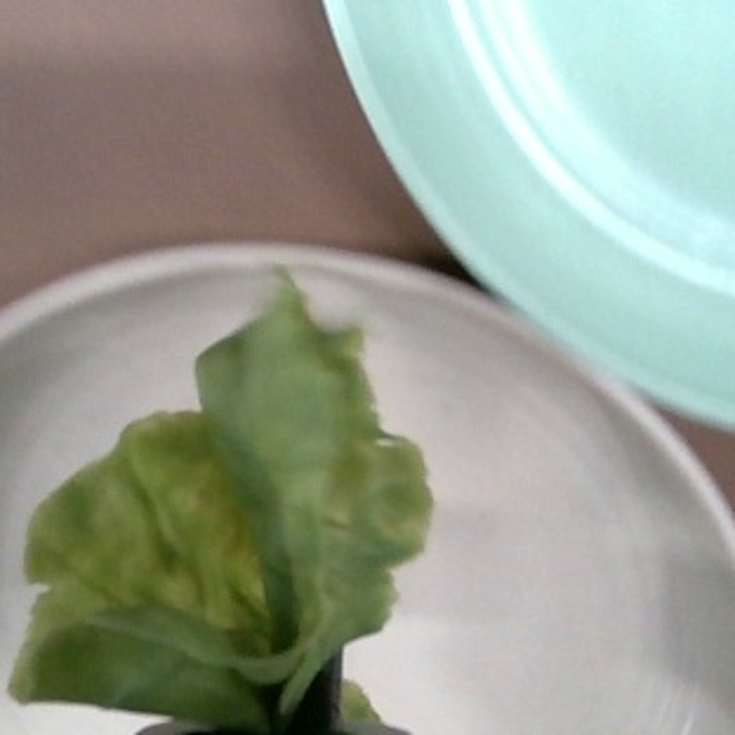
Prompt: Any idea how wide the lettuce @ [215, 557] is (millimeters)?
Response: About 64 mm

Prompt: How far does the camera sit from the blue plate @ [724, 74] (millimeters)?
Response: About 148 mm

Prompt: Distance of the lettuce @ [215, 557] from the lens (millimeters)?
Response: About 135 mm

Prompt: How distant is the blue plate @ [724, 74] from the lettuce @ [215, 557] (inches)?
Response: About 4.4 in

